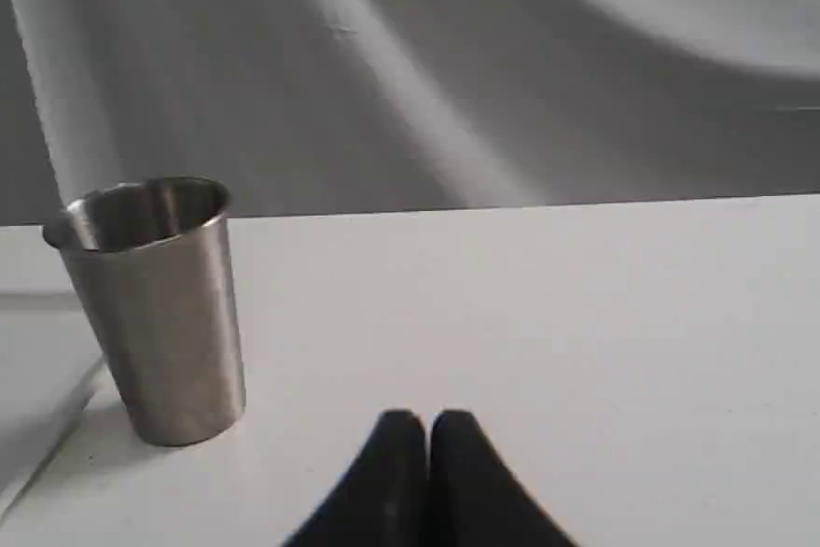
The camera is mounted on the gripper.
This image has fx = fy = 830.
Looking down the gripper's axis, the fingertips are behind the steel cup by 0.26 m.
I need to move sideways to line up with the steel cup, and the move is 0.13 m left.
